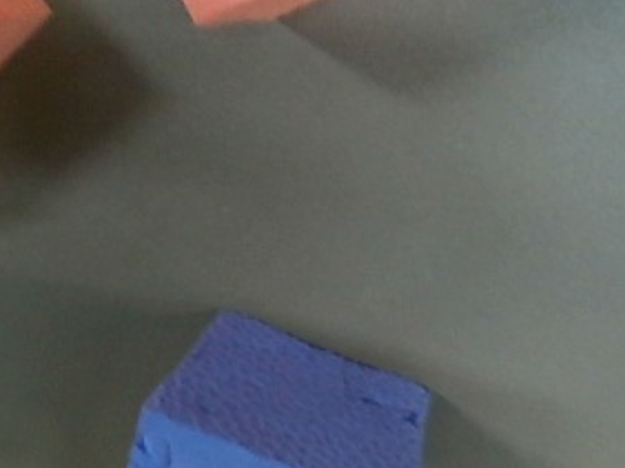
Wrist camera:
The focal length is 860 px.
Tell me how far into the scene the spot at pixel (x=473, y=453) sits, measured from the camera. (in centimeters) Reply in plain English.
The estimated depth of the spot at pixel (x=473, y=453) from the camera is 22.9 cm.
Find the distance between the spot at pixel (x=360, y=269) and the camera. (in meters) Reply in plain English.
The distance between the lens and the spot at pixel (x=360, y=269) is 0.222 m.
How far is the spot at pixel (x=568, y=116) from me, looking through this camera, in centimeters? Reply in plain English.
The camera is separated from the spot at pixel (x=568, y=116) by 20.2 cm.
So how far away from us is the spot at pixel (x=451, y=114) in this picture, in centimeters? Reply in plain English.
The depth of the spot at pixel (x=451, y=114) is 20.7 cm.
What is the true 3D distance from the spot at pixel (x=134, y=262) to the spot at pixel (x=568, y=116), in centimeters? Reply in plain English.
The distance from the spot at pixel (x=134, y=262) to the spot at pixel (x=568, y=116) is 11.8 cm.
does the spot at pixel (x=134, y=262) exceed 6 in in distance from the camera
Yes.
